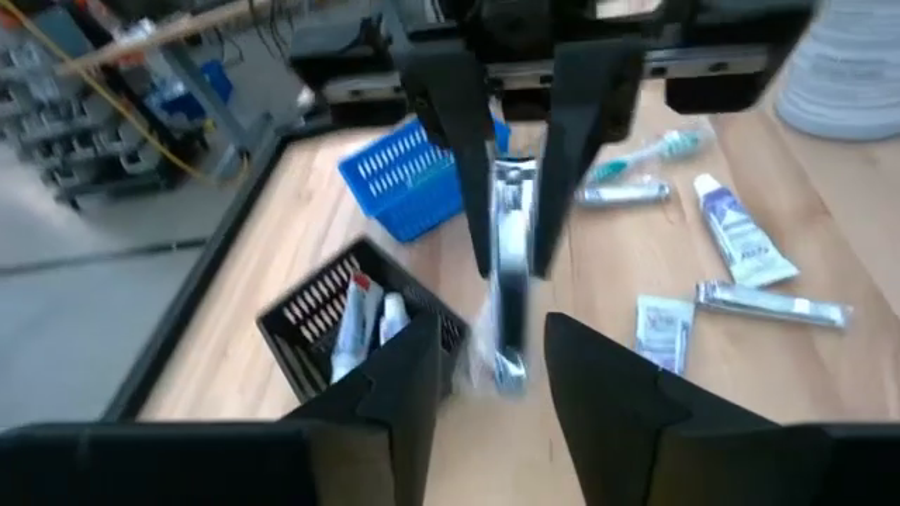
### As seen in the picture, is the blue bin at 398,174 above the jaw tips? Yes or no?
Yes.

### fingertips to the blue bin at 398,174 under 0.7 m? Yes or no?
Yes.

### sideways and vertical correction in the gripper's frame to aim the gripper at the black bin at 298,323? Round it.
You'd move 14 cm to the left and 12 cm down.

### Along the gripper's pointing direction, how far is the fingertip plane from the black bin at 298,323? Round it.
The black bin at 298,323: 24 cm.

